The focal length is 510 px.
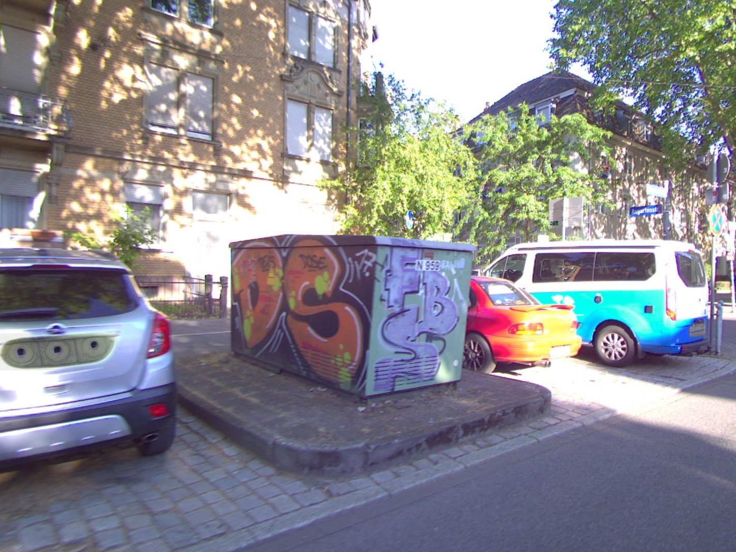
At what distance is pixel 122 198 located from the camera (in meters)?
15.5

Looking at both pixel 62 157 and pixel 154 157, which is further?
pixel 154 157

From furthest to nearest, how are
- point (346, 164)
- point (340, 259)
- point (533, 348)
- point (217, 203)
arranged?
point (346, 164) → point (217, 203) → point (533, 348) → point (340, 259)

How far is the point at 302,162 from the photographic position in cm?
1905

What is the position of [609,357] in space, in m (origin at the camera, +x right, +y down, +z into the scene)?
(4.05, 1.32, 8.35)

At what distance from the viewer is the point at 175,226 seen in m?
16.4

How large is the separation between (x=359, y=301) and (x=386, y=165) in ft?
41.7

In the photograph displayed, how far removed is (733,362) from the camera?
27.9 feet

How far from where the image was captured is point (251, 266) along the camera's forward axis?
6798 millimetres

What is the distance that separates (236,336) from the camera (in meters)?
7.10

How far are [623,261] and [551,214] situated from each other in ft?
15.9

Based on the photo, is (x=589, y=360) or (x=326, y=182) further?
(x=326, y=182)

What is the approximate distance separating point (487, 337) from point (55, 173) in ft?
42.7

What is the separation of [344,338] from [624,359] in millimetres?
5398

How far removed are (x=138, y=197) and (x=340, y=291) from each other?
12.8 meters

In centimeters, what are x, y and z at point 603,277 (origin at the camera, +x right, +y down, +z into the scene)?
(401, 2, 845)

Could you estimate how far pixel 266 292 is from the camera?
21.0 feet

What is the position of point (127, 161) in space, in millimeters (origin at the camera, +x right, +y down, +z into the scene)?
(-7086, -3242, 15505)

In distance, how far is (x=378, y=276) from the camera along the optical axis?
4636 millimetres

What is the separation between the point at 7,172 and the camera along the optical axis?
13995 millimetres

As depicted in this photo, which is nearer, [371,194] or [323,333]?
[323,333]

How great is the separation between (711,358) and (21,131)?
15939mm

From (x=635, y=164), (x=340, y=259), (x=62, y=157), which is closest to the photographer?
(x=340, y=259)
